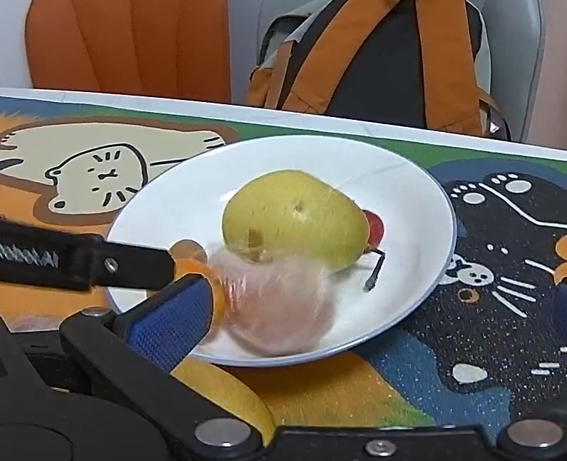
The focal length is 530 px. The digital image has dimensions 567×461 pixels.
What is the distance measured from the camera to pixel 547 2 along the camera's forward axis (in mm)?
1198

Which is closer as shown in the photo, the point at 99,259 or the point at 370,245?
the point at 99,259

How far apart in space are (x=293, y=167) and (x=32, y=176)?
10.60 inches

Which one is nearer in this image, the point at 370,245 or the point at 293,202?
the point at 293,202

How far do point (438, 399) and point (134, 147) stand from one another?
0.37m

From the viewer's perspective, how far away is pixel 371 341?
10.96 inches

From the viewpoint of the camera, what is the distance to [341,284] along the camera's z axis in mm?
307

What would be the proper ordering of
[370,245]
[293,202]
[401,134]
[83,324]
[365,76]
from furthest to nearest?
[365,76]
[401,134]
[370,245]
[293,202]
[83,324]

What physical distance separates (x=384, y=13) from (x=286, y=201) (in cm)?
51.8

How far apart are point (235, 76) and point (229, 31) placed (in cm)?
10.3

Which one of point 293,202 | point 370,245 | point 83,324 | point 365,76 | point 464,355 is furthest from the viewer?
point 365,76

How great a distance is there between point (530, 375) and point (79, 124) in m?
0.50

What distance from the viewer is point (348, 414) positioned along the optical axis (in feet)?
0.81

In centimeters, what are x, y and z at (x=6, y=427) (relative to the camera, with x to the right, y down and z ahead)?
(-3.7, 2.6, 5.9)

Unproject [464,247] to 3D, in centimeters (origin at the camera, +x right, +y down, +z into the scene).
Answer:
(11.4, 1.2, 32.6)

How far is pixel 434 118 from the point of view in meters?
0.63

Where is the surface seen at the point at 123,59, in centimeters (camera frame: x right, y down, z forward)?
(-36.9, -36.6, 111.5)

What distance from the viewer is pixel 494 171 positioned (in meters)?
0.39

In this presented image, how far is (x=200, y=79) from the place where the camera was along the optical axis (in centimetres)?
108.2

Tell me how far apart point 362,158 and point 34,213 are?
0.28 m

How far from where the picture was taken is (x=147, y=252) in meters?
0.20

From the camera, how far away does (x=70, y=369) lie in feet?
0.30

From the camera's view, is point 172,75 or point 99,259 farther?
point 172,75
